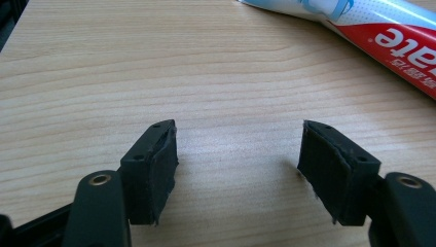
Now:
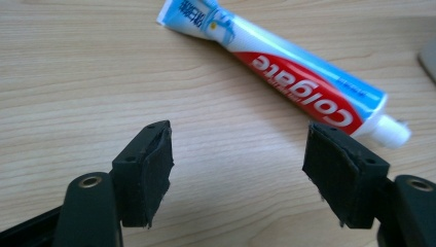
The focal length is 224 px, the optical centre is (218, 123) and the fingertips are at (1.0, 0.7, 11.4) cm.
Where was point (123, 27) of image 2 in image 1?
[196, 2]
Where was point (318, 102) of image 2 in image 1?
out of view
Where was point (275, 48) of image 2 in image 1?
[415, 18]
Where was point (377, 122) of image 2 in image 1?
out of view
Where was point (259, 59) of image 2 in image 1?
[388, 32]
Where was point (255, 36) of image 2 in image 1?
[386, 3]
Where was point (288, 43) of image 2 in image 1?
[430, 13]
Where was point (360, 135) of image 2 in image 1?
out of view
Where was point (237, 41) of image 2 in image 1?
[355, 11]
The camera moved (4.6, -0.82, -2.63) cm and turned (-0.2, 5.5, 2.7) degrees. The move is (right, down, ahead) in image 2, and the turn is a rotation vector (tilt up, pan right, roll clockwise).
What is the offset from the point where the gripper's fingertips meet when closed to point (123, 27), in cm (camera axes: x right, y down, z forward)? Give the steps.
Same point in image 1: (196, 2)
Lens distortion: small
Corrected for the turn = (196, 2) rotated by (0.2, -5.5, -2.7) degrees = (168, 1)
Shift in x = 168 - 123 = 45 px
Pixels from centre = 168 - 218 = -50 px
Depth = (focal length · move right - pixels from centre · move ahead) / shift = (224 · 4.6 - (-50) · (-2.63)) / 45 = (1030.4 - 131.5) / 45 = 898.9 / 45 = 20.0 cm
Right of the camera = (x - centre x) · depth / focal length = (123 - 218) · 20.0 / 224 = -8.5 cm
Down from the camera = (y - centre y) · depth / focal length = (27 - 123) · 20.0 / 224 = -8.6 cm
Offset = (right, down, depth) - fingertips = (-8.5, -8.6, 20.0) - (1.0, 0.7, 11.4) = (-9.5, -9.3, 8.6) cm
If I closed now, would that point be between the fingertips? no
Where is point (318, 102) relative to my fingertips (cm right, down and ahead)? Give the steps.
Same point in image 1: out of view, so can't triangulate
Estimated depth ≈ 13.8 cm
Right of the camera = (x - centre x) · depth / focal length = (318 - 218) · 13.8 / 224 = 6.2 cm
Down from the camera = (y - centre y) · depth / focal length = (102 - 123) · 13.8 / 224 = -1.3 cm
Offset = (right, down, depth) - fingertips = (6.2, -1.3, 13.8) - (1.0, 0.7, 11.4) = (5.2, -2.0, 2.4) cm
If I closed now, would that point be between the fingertips? no
